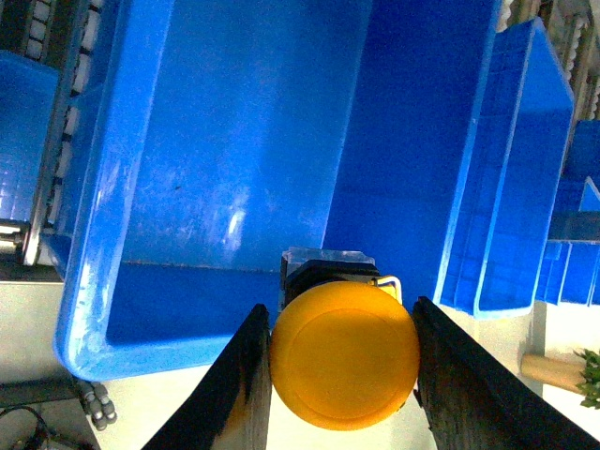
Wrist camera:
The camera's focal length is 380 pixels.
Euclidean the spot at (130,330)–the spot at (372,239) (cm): 33
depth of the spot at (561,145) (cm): 74
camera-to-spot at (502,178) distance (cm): 51
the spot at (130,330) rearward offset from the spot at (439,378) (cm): 11
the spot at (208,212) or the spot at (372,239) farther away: spot at (372,239)
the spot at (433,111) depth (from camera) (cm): 43
